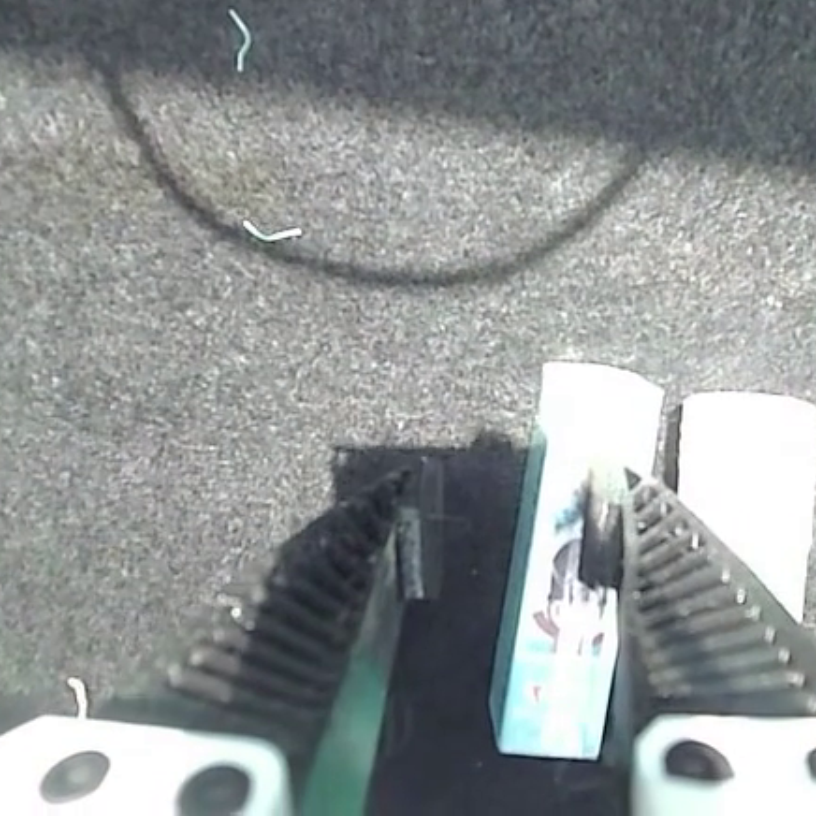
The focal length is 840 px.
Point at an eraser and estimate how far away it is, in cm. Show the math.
Pixel: (599, 412)
Endpoints: (538, 755), (607, 368)
Apparent size = √((607 − 538)² + (755 − 368)²) = 393 px
Physical size ≈ 6.1 cm
Depth = focal length × physical size / apparent size = 840 × 6.1 / 393 = 13.0 cm
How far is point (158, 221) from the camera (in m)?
0.128
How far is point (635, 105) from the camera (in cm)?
12.6
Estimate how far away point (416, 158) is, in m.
0.127
